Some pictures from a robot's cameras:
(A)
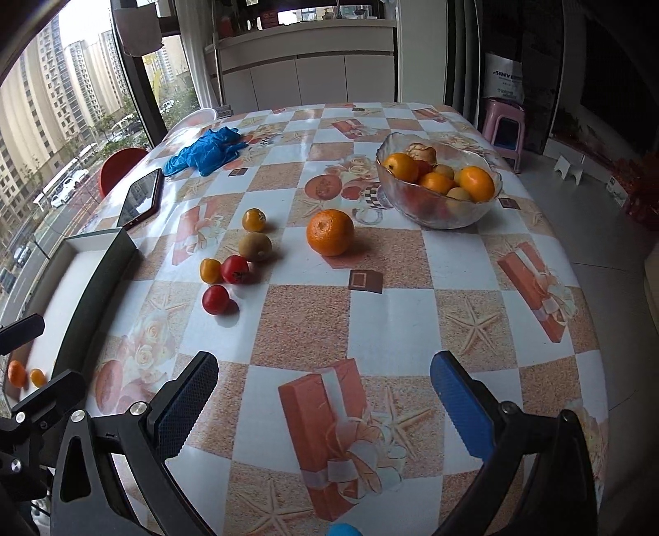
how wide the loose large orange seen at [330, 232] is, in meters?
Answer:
0.038
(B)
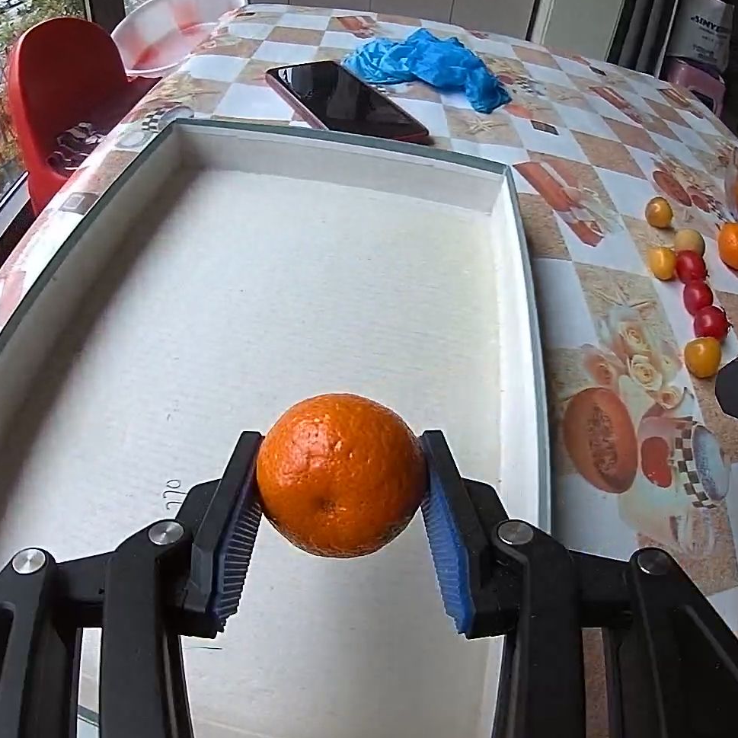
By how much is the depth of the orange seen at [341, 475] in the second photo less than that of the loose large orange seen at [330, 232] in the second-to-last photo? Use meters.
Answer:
0.094
